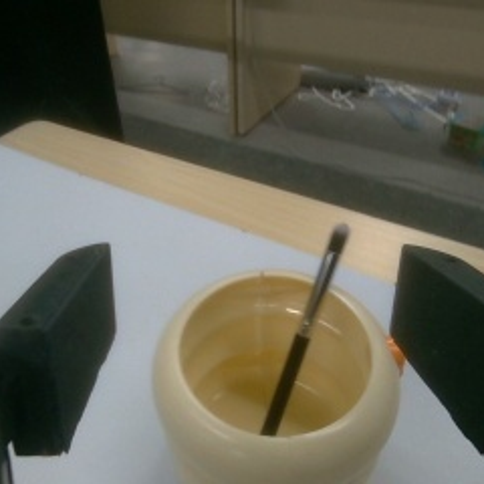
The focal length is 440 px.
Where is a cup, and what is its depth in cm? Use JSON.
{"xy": [230, 331], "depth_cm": 23.4}
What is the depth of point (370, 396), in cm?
16.4
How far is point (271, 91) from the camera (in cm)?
189.8
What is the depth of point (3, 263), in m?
0.37
